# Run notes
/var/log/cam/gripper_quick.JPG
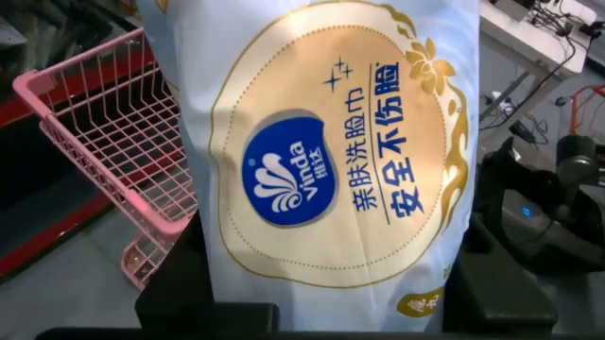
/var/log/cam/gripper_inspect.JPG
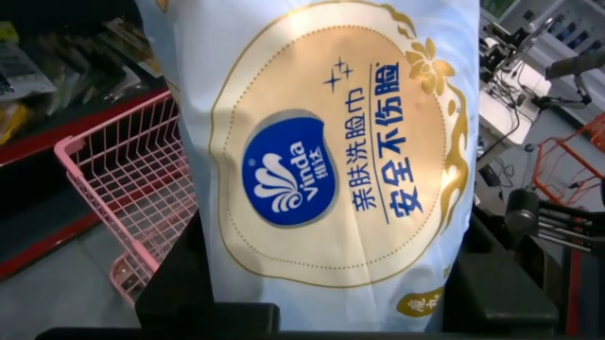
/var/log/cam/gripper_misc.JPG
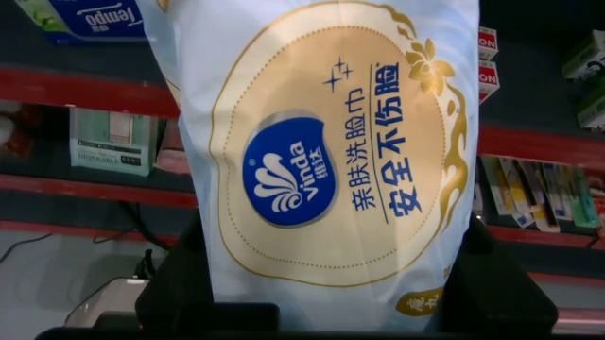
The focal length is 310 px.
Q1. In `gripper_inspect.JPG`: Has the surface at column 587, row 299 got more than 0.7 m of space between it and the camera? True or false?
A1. True.

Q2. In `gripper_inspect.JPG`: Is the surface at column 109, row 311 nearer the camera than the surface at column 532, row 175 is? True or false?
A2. True.

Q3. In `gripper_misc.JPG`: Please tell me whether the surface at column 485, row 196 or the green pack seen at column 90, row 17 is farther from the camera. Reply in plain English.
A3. The surface at column 485, row 196 is further.

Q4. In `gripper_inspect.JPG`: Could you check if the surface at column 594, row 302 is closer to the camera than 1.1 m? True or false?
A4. False.

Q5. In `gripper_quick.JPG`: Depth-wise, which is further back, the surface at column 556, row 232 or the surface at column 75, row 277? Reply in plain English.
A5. The surface at column 556, row 232 is further away.

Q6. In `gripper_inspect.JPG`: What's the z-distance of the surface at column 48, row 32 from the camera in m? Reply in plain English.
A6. Depth: 0.865 m.

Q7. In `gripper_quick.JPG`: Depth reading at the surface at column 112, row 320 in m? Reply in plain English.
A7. Somewhere near 0.892 m.

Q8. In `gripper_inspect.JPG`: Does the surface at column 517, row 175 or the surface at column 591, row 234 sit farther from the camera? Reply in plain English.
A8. The surface at column 517, row 175 is the farther one.

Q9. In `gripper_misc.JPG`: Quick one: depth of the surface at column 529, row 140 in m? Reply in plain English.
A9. Somewhere near 0.377 m.

